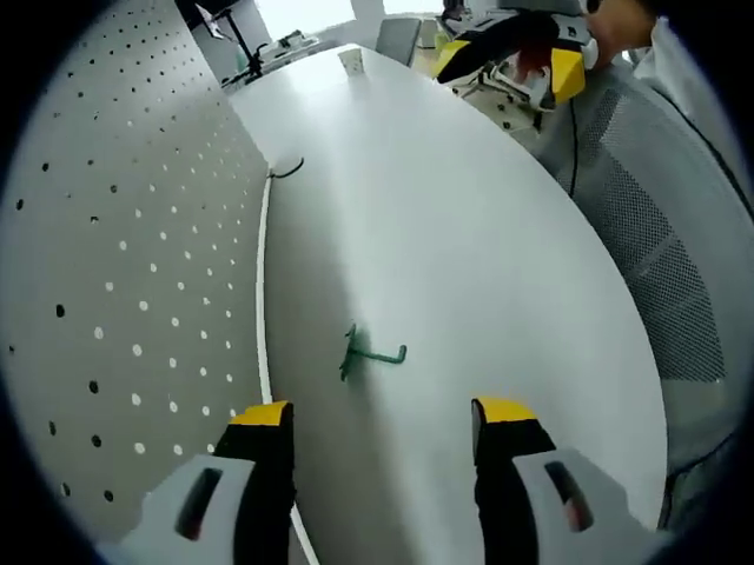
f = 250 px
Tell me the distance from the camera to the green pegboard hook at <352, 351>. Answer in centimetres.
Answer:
18.8
